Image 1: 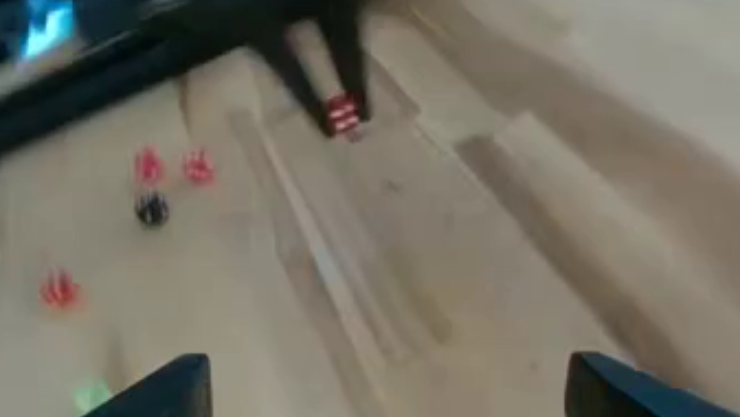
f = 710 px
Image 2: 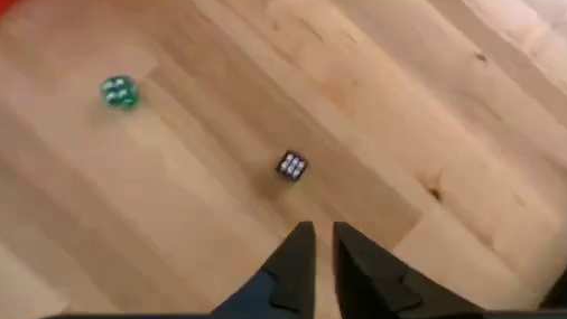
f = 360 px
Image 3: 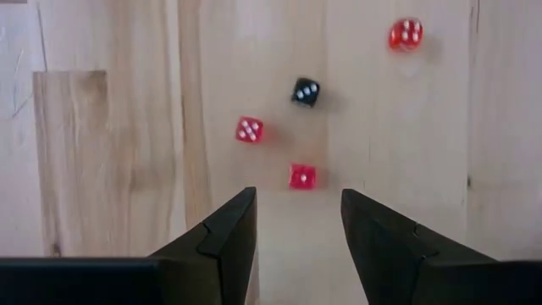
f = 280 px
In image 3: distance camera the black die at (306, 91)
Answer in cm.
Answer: 15.8
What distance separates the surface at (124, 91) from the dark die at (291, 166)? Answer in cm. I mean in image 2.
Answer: 9.4
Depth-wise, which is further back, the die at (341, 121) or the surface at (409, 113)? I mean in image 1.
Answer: surface at (409, 113)
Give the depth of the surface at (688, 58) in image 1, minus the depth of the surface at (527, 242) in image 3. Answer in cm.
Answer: 18.5
